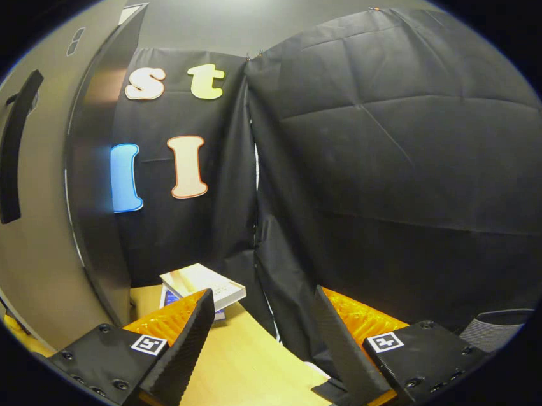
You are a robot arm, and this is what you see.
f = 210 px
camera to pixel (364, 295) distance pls around 53.1 cm
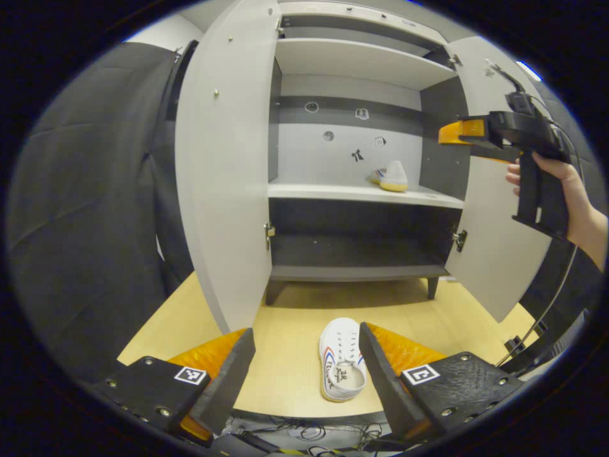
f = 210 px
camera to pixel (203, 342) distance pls around 33.8 cm
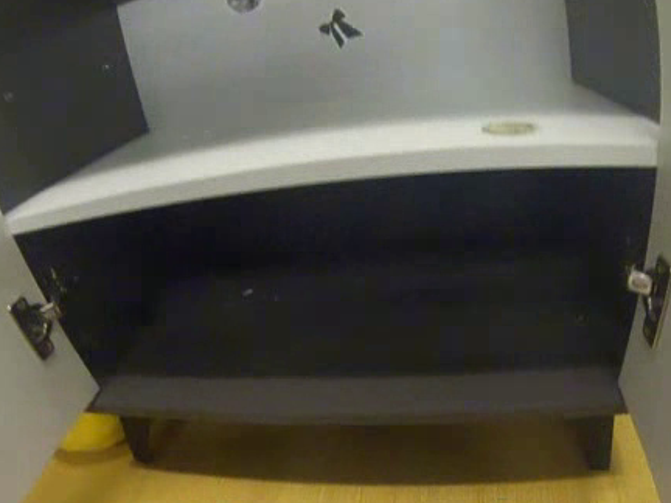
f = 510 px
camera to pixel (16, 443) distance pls around 29.3 cm
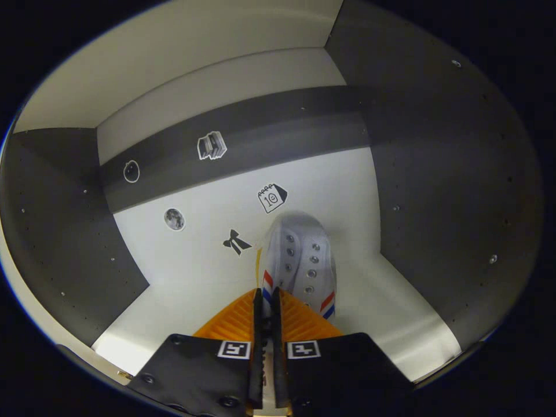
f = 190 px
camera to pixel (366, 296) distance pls around 20.0 cm
